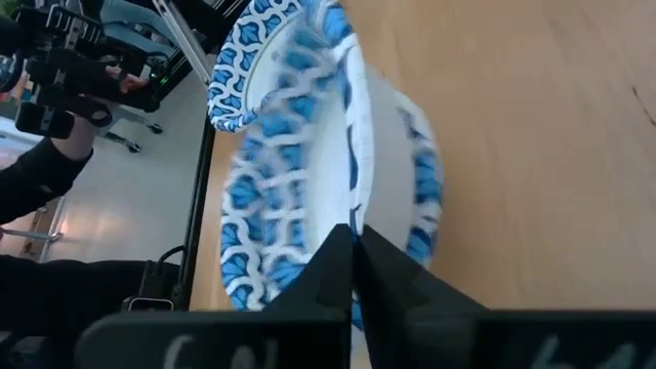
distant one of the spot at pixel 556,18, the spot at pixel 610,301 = spot at pixel 556,18
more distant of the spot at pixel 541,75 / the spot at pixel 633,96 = spot at pixel 541,75
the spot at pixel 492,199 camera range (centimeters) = 17.4
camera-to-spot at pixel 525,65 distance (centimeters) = 18.2
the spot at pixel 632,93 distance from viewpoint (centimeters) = 14.5
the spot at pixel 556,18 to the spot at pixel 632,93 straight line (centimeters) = 6.1
